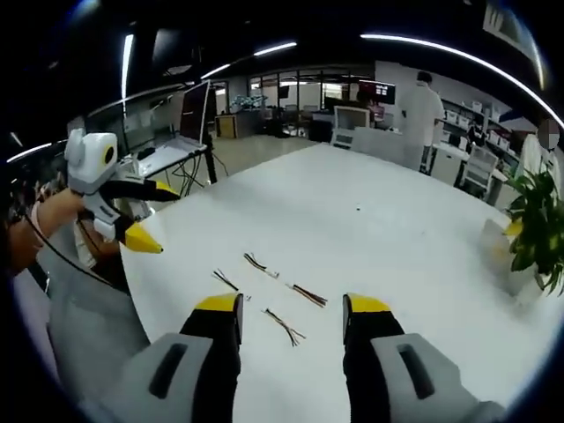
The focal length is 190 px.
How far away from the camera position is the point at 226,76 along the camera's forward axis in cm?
452.1

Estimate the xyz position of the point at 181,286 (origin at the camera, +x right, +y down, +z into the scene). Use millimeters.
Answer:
(-208, 148, 299)

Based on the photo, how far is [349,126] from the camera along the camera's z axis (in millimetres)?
1933

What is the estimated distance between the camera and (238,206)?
0.535 meters

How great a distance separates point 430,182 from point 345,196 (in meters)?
0.545

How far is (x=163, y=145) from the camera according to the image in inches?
28.30

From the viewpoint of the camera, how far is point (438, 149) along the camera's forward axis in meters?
1.861

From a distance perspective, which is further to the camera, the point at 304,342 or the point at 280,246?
the point at 280,246

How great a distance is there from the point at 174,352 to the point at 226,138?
5.227 metres

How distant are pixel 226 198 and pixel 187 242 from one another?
216 mm

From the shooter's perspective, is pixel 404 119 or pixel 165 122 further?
pixel 165 122

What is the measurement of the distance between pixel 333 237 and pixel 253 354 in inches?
12.00

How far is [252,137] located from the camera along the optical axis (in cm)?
458.4

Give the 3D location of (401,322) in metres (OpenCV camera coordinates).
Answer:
(0.194, 0.189, 0.231)

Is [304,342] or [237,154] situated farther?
[237,154]

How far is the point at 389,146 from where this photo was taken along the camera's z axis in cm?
94.9

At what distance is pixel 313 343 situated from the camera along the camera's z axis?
0.734 feet

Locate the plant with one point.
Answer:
(533, 233)
